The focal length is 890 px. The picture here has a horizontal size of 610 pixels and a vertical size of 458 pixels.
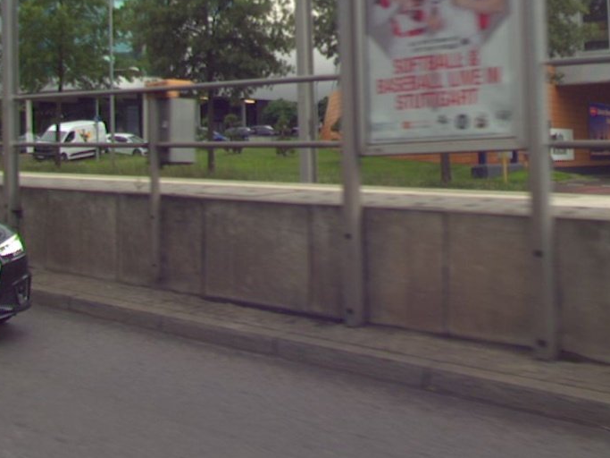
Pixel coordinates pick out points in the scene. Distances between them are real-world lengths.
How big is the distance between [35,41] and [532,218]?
42802 millimetres

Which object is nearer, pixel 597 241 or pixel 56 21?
pixel 597 241

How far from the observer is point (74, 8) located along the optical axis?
43499 mm

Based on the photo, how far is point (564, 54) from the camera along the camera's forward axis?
5.03 m

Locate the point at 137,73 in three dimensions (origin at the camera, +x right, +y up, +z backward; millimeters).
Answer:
(-8503, 7614, -44867)

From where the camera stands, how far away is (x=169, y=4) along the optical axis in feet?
119

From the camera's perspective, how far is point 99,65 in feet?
152

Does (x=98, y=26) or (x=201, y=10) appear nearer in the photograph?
(x=201, y=10)

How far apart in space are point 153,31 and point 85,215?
94.0ft

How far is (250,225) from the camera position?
695cm

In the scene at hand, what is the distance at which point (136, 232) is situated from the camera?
7956 millimetres

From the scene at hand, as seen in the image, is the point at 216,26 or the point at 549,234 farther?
the point at 216,26

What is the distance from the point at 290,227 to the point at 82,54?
139 feet

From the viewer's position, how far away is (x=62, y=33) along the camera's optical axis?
42.6 meters

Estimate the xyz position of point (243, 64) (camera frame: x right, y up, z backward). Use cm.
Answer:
(-245, 634, -3513)

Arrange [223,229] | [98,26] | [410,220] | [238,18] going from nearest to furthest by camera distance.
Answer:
[410,220], [223,229], [238,18], [98,26]

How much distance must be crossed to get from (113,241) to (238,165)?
40758 millimetres

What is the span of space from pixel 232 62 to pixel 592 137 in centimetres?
3085

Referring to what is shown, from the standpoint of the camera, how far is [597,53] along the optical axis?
494 cm

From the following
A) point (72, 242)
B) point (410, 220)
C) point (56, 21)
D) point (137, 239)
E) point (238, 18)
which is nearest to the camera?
point (410, 220)

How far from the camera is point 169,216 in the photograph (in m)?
7.66

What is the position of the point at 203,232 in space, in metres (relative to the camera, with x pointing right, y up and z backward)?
(-0.82, -0.02, -7.31)

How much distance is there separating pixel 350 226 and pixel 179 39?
31651 millimetres
